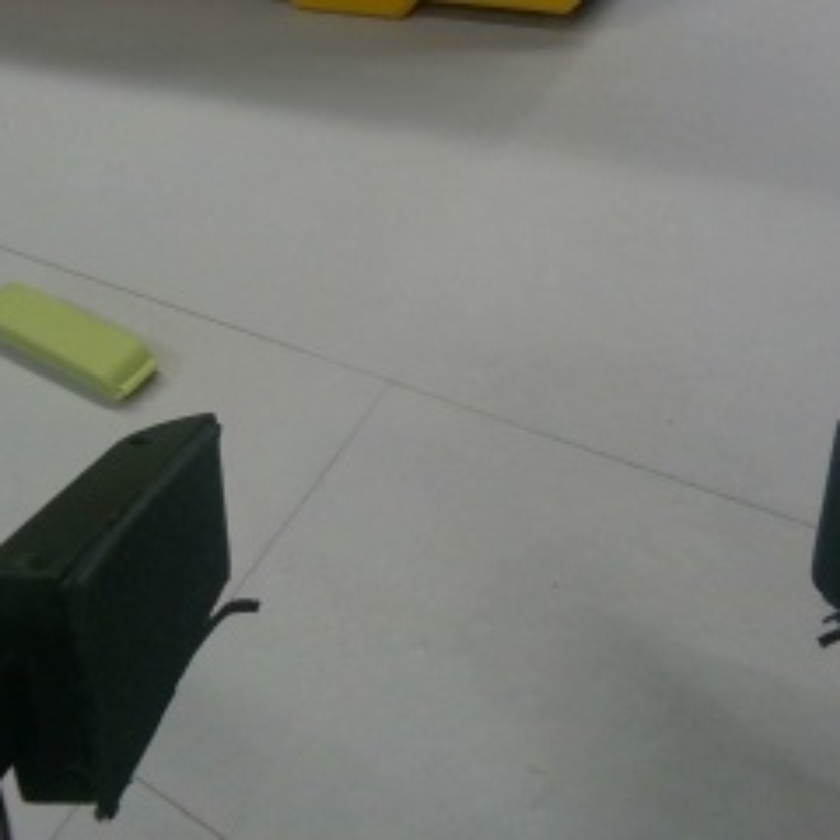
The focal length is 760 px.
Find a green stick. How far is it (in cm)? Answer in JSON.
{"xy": [64, 341], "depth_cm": 18.4}
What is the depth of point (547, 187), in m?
0.21
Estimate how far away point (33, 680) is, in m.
0.06
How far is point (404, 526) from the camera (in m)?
0.15
